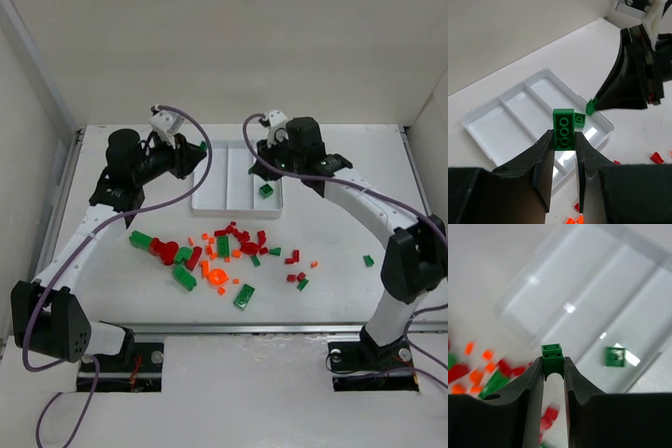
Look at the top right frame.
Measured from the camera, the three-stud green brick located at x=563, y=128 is 14 centimetres away.
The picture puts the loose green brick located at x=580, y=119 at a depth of 48 centimetres.
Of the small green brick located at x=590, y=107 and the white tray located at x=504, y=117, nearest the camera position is the small green brick.
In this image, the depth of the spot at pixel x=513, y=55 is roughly 58 centimetres.
